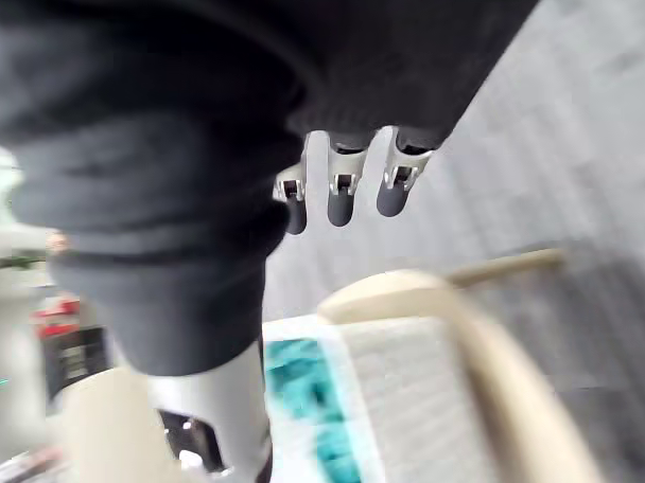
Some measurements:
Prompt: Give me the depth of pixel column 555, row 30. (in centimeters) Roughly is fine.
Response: Depth: 56 centimeters.

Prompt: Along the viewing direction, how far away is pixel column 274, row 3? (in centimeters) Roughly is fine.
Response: Somewhere near 5 centimeters.

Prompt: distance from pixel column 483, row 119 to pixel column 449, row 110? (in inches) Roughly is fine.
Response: 26 inches or so.

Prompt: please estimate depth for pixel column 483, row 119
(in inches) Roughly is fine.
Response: Estimated at 26 inches.

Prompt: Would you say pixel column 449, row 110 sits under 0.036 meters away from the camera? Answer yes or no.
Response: No

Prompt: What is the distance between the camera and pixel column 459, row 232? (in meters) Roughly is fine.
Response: Roughly 0.71 meters.

